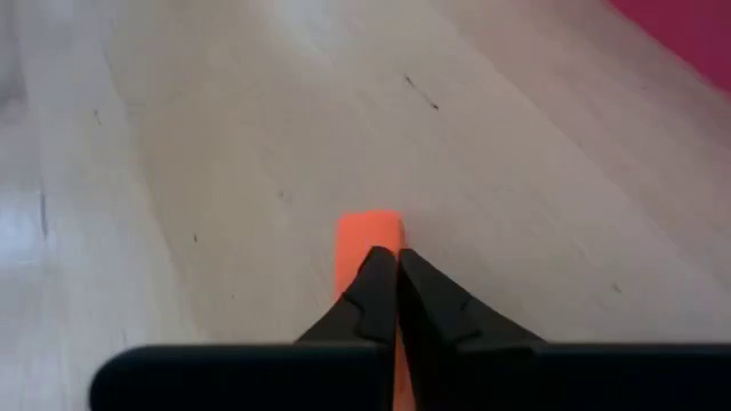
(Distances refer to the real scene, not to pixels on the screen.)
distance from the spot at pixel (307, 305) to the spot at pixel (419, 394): 45 mm
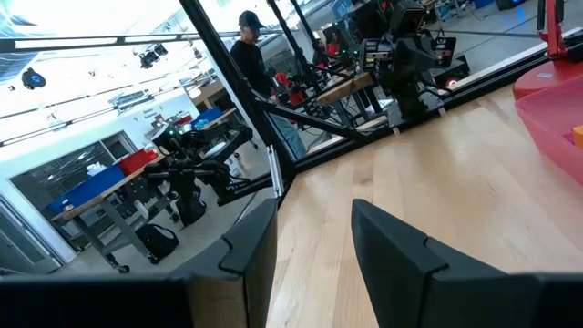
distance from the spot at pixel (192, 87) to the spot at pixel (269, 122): 5345 mm
